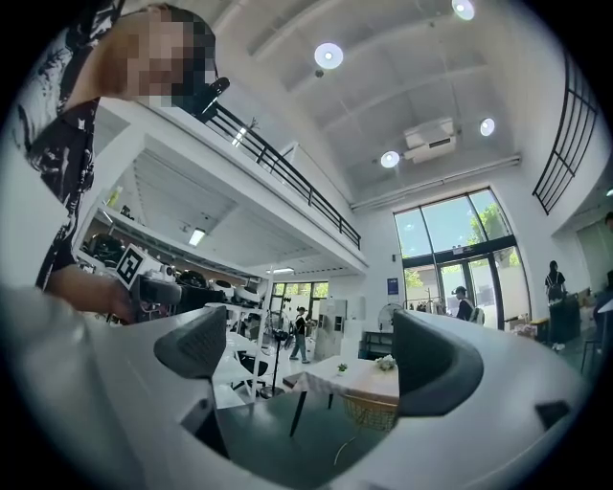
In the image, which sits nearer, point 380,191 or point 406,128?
point 406,128

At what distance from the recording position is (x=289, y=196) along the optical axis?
1823 mm

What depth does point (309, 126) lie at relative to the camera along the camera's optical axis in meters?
2.553

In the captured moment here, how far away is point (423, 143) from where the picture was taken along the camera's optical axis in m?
2.234

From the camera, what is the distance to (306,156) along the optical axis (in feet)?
9.362

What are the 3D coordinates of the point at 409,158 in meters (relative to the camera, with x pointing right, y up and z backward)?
(2.366, 1.972, -2.700)

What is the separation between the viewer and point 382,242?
11.545ft

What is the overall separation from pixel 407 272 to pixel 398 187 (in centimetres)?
223.0

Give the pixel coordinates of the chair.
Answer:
(372, 411)

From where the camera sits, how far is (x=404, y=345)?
0.056 m

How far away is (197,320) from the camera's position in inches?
2.25

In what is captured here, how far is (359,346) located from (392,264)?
2.098m

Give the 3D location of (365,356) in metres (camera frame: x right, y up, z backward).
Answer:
(1.280, -2.597, -2.632)

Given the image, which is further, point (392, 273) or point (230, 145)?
point (392, 273)

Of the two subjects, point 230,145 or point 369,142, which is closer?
point 230,145

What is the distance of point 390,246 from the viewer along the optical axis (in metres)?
3.371

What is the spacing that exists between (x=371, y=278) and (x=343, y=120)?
372.0cm

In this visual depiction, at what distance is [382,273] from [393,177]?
2.672 m

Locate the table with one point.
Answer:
[354,381]
